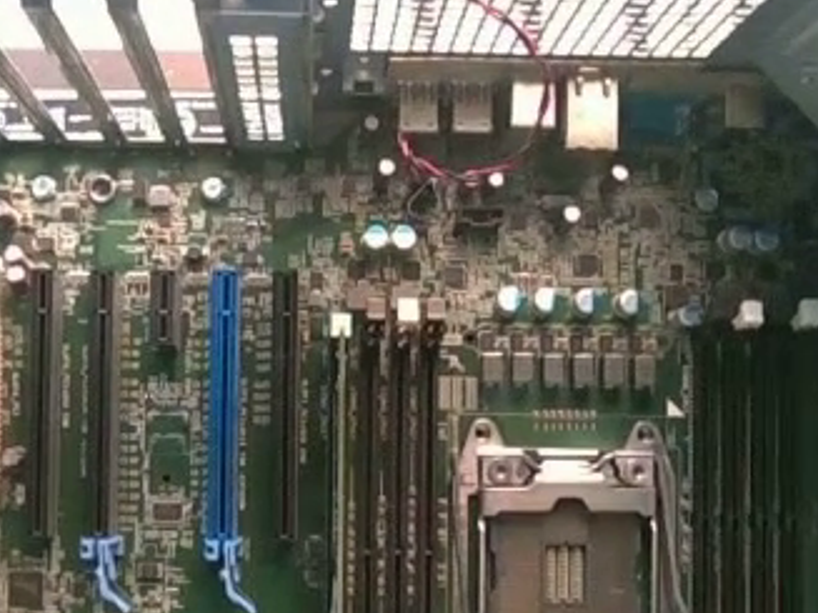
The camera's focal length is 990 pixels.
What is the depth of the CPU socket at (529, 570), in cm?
34.1
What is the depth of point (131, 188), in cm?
34.4
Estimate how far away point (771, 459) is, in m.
0.341
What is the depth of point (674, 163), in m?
0.346
